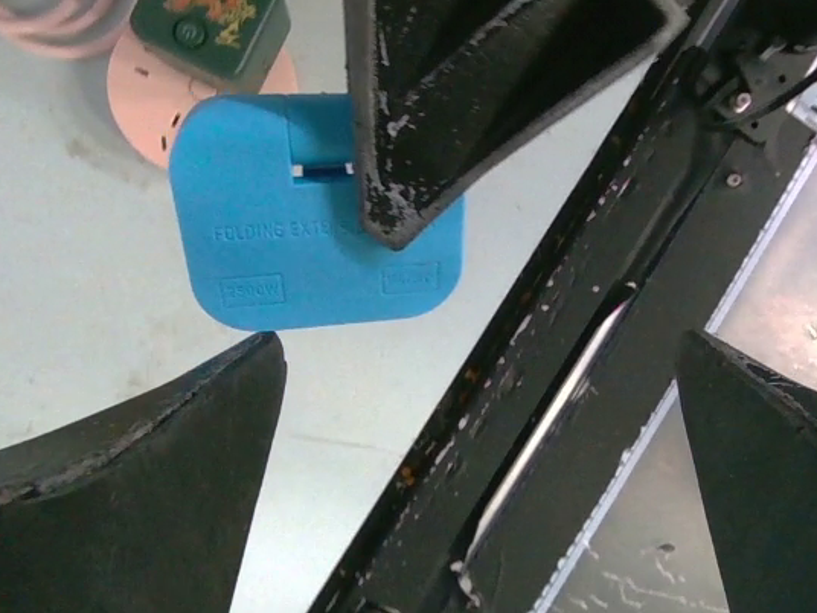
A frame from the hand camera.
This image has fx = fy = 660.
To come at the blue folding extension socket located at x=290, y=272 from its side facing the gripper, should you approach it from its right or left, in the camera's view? Right
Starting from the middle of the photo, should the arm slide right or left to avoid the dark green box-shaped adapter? Right
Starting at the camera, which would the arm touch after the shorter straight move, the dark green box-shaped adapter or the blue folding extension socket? The blue folding extension socket
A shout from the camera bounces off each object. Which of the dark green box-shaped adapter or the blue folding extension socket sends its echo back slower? The dark green box-shaped adapter
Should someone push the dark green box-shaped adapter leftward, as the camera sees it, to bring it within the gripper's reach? No
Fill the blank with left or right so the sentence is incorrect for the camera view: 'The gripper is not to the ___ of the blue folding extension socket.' Right
